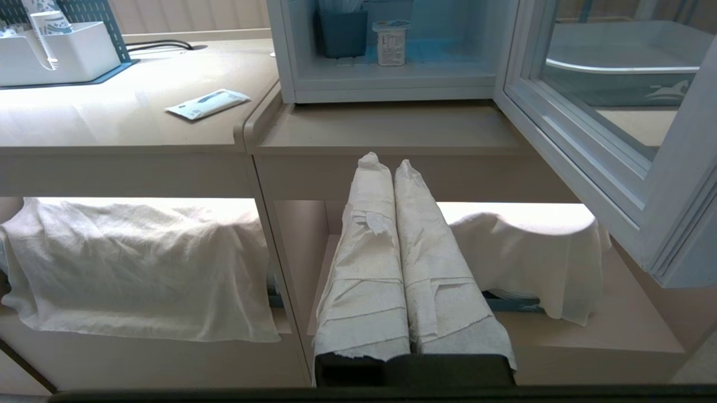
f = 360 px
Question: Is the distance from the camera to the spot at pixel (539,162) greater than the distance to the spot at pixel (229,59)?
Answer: no

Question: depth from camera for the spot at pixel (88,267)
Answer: 91.0 centimeters

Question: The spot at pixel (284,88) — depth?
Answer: 60.6 centimeters

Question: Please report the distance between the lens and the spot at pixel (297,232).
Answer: 77.0 centimeters

